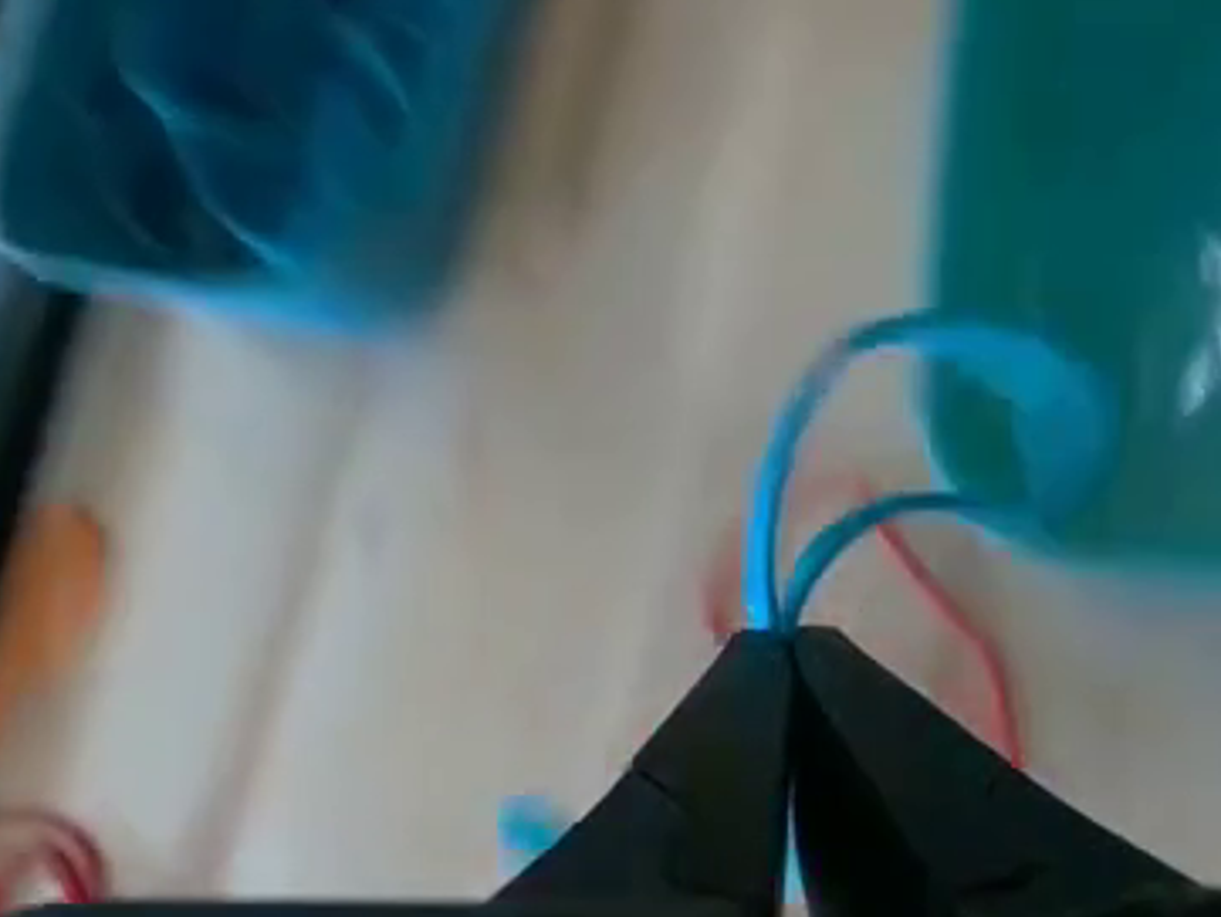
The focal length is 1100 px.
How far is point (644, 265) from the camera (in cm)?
26.1
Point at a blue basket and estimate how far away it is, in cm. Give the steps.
Position in the image: (238, 167)
Opposite edges: (38, 45), (490, 109)
Span in pixels = √((490 − 38)² + (109 − 45)²) = 457 px
Real span ≈ 10.6 cm
Depth = focal length × real span / span in pixels = 1100 × 10.6 / 457 = 25.5 cm
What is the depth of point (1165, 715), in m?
0.213
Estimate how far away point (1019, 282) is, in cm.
22.8
